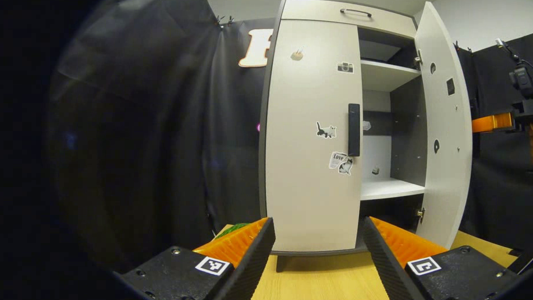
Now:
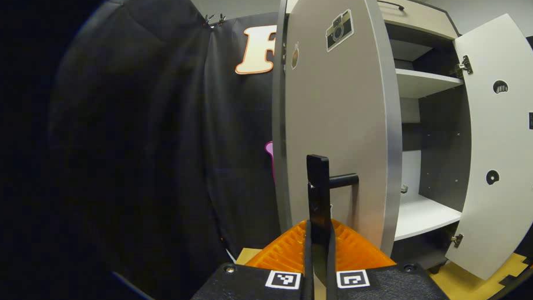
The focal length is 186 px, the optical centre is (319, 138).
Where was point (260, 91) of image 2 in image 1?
[258, 82]
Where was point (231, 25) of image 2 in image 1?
[238, 27]
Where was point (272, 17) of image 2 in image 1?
[272, 22]
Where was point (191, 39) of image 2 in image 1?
[204, 35]
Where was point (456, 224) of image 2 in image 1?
[420, 198]
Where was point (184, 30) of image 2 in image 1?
[200, 26]
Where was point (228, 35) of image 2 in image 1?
[235, 35]
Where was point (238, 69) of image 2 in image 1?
[241, 63]
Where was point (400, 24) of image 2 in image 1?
[366, 28]
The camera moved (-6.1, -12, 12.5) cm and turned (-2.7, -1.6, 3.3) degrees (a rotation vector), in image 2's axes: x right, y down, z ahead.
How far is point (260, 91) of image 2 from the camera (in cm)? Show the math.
In image 1: (258, 82)
Lens distortion: too large to triangulate
Depth by eye ≈ 71.9 cm
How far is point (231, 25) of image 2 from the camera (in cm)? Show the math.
In image 1: (238, 27)
Lens distortion: too large to triangulate
Depth by eye ≈ 70.7 cm
